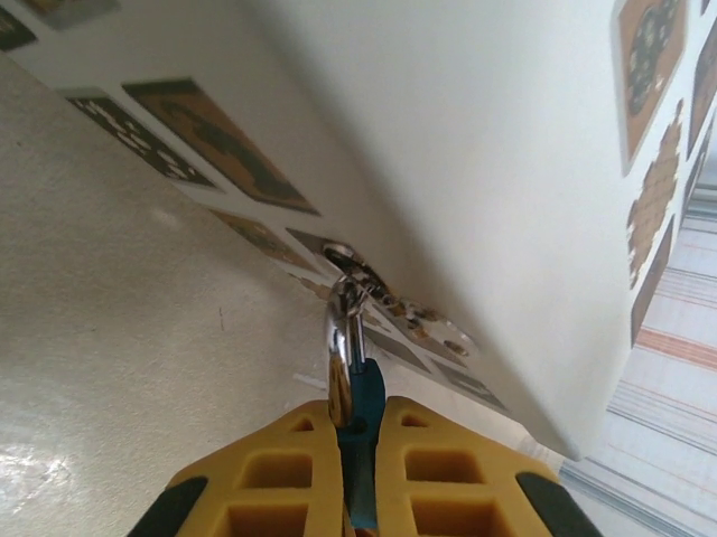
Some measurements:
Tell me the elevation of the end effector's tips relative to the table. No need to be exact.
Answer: approximately 6 centimeters
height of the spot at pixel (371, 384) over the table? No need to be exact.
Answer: approximately 6 centimeters
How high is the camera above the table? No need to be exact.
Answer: approximately 11 centimeters
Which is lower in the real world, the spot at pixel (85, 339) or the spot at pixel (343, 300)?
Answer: the spot at pixel (85, 339)
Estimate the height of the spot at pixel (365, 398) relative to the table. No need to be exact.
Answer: approximately 6 centimeters
